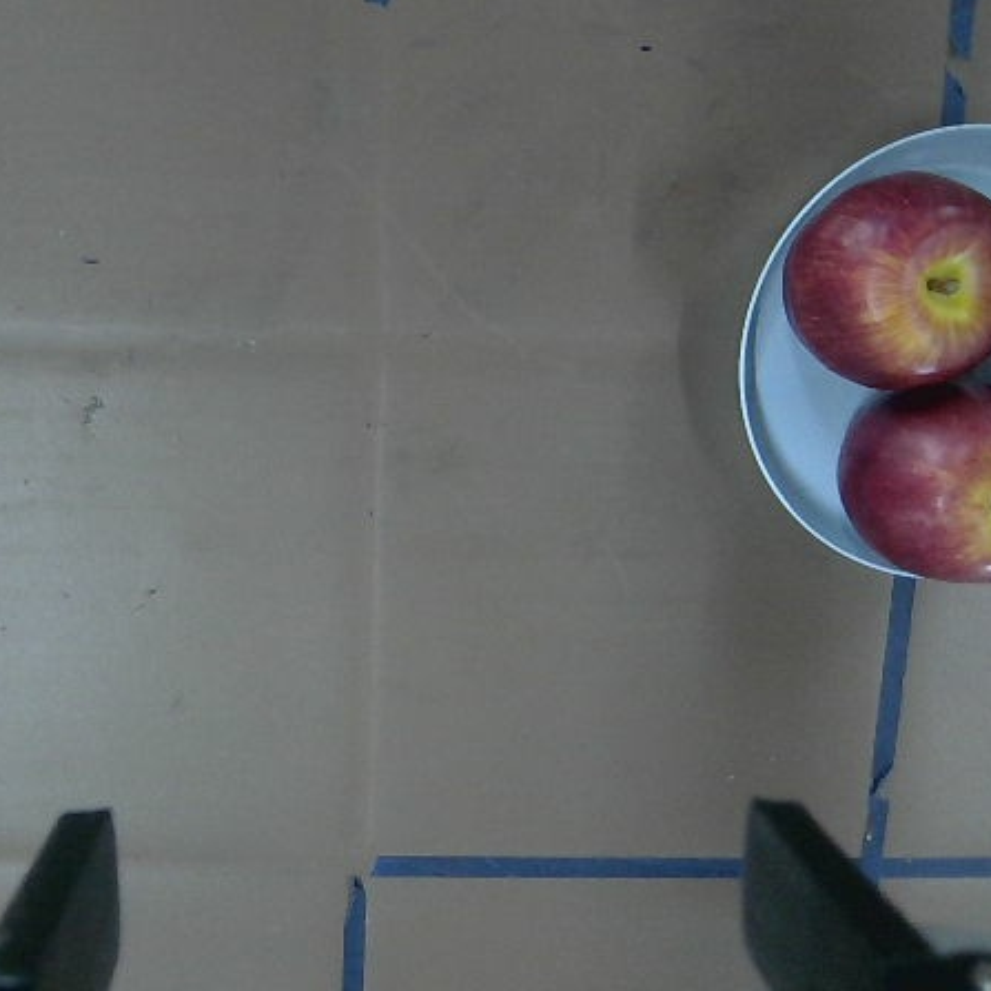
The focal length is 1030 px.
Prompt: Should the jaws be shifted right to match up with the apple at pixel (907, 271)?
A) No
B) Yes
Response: B

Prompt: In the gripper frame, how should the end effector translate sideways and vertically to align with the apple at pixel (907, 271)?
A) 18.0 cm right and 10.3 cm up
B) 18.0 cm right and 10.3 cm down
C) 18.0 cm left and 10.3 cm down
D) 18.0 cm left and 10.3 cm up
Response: A

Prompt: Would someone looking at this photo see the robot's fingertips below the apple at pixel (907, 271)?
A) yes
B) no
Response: A

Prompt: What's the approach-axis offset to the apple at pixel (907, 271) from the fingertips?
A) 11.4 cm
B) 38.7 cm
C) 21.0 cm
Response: C

